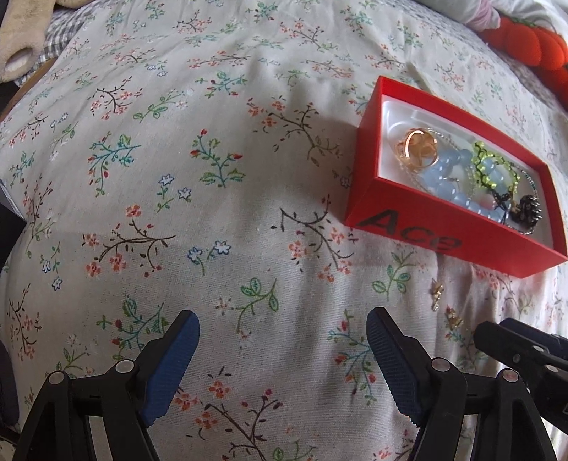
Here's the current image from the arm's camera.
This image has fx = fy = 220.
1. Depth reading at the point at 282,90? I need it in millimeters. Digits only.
199
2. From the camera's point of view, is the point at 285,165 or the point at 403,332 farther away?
point at 285,165
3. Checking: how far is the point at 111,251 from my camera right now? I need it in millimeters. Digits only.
134
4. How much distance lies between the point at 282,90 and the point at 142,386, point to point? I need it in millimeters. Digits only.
225
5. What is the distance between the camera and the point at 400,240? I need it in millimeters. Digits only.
165
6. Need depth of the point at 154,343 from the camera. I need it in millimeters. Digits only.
81
